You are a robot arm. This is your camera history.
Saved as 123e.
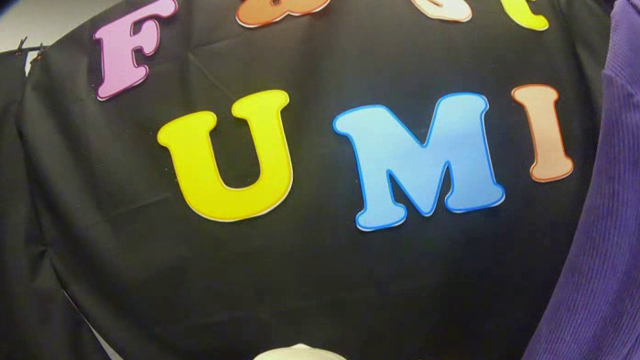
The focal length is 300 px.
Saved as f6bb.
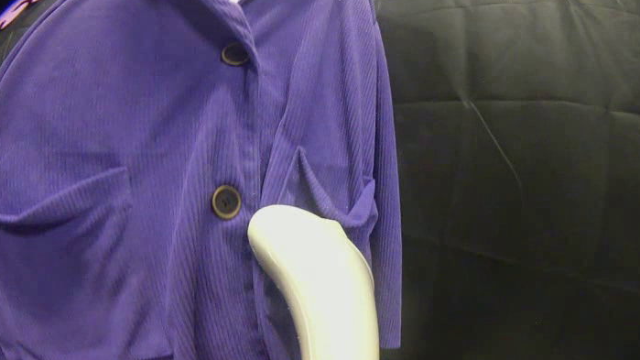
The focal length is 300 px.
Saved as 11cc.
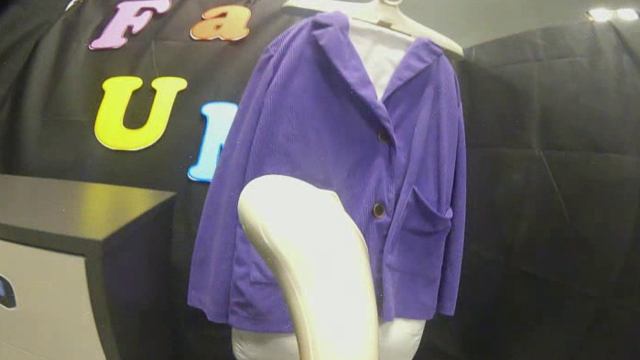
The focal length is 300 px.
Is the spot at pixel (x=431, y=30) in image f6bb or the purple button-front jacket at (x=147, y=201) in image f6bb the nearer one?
the purple button-front jacket at (x=147, y=201) in image f6bb
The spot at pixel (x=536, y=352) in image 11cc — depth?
approximately 48.0 cm
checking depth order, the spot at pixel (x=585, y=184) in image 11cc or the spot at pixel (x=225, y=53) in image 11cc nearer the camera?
the spot at pixel (x=585, y=184) in image 11cc
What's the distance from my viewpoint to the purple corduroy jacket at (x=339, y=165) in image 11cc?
approximately 41.9 cm
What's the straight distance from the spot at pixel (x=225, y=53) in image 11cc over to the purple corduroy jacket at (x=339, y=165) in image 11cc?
approximately 79.3 cm
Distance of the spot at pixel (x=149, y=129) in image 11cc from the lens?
approximately 82.9 cm
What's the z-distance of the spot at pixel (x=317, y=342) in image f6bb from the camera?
approximately 10.8 cm
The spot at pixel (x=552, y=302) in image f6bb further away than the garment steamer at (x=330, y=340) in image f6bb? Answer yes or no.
yes
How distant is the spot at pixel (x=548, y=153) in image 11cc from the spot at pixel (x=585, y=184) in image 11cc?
approximately 15.7 cm
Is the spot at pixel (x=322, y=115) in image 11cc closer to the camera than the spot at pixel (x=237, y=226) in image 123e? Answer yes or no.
yes
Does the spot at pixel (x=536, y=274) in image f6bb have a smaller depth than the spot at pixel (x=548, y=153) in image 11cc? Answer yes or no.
yes
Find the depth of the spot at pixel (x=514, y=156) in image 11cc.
approximately 75.6 cm
